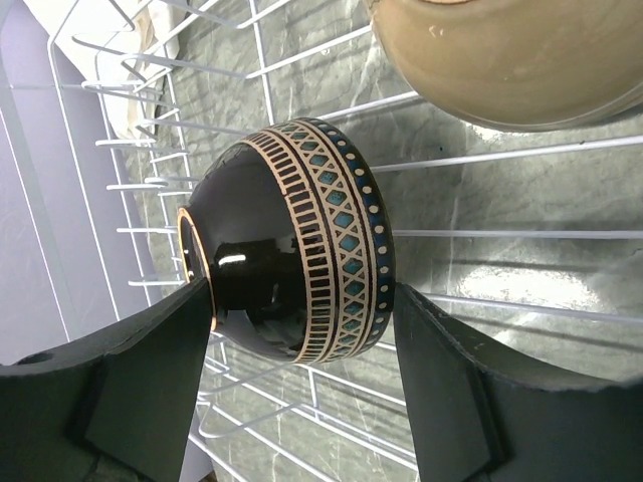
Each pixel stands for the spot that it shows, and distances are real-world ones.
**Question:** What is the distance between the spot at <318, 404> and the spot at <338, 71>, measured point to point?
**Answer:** The real-world distance between the spot at <318, 404> and the spot at <338, 71> is approximately 234 mm.

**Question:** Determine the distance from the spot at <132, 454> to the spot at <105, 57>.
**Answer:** The straight-line distance between the spot at <132, 454> and the spot at <105, 57> is 366 mm.

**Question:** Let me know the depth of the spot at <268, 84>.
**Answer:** The depth of the spot at <268, 84> is 243 mm.

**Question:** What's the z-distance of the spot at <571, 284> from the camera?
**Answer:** From the viewpoint of this photo, the spot at <571, 284> is 160 mm away.

